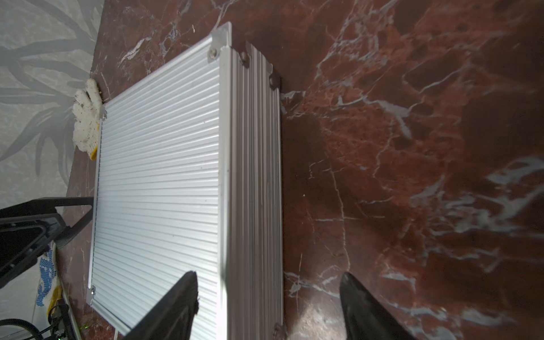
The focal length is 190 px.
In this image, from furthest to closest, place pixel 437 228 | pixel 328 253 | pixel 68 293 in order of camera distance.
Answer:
1. pixel 68 293
2. pixel 328 253
3. pixel 437 228

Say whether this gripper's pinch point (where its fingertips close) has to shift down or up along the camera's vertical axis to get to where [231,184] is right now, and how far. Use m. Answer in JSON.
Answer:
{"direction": "up", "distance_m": 0.044}

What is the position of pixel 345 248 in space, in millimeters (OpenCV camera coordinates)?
(54, 49, 130)

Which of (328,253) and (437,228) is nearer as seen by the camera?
(437,228)

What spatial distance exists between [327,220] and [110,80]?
0.486 m

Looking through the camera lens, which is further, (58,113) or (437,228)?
(58,113)

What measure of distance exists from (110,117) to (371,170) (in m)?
0.258

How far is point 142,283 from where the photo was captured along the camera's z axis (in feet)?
0.490

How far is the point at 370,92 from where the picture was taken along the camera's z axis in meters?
0.128

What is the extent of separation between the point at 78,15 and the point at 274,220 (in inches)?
27.54

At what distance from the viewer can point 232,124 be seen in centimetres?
11.0

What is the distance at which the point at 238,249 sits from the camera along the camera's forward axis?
0.106m

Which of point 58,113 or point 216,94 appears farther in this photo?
point 58,113

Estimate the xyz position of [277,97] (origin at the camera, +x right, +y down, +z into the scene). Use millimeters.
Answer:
(9, -57, 158)

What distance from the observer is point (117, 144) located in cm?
19.2

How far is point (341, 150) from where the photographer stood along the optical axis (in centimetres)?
13.6

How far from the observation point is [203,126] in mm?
123

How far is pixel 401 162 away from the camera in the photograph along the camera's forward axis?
0.382 ft

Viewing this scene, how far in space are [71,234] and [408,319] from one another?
0.372m

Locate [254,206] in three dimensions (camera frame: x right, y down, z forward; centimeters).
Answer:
(-0.7, 2.1, 11.8)

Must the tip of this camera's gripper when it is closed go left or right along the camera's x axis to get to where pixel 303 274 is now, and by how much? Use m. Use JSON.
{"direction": "right", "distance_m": 0.028}

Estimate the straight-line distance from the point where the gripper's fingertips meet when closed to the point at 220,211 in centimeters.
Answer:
4.1

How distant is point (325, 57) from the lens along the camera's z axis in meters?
0.147

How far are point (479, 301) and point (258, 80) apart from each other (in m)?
0.169

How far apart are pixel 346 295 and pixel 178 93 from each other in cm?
15.6

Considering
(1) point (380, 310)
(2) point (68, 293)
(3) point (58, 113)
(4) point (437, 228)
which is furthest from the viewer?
(3) point (58, 113)

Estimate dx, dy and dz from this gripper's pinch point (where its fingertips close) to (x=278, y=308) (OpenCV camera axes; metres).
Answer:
(0.009, 0.044, 0.045)
